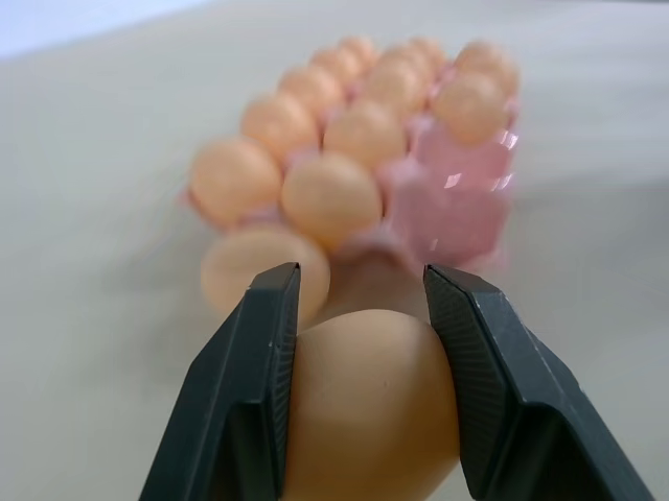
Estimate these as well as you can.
pixel (363, 139) depth from viewpoint = 18.4 centimeters
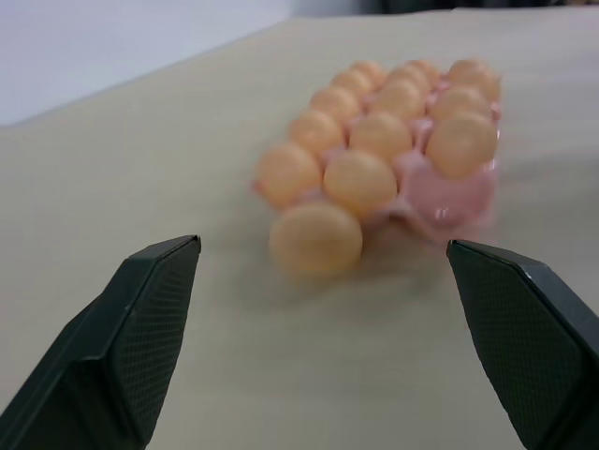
pixel (296, 208) depth from viewpoint = 18.0 centimeters
